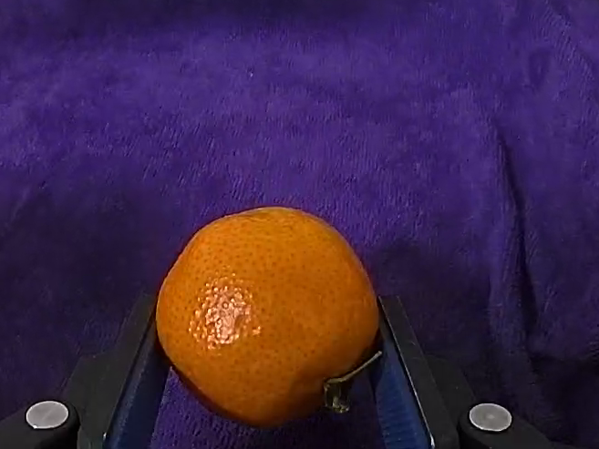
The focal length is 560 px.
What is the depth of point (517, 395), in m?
0.114
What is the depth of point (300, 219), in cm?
10.4
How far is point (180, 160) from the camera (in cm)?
18.4
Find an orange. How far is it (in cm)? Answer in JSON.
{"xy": [265, 305], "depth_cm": 9.0}
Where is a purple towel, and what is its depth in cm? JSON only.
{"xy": [22, 149], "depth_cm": 19.9}
